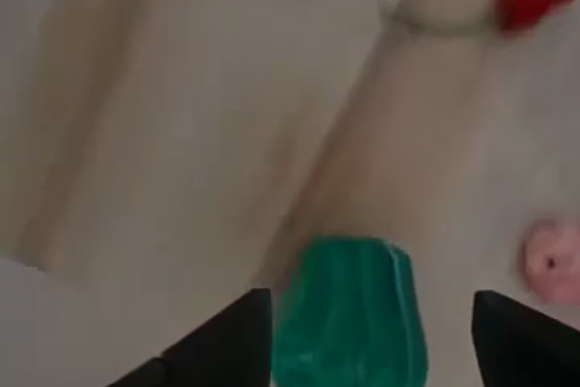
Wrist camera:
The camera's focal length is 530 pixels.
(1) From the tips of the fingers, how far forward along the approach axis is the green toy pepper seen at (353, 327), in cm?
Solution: 3.7 centimeters
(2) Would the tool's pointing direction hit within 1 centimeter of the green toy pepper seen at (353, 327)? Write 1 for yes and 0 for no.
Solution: 0
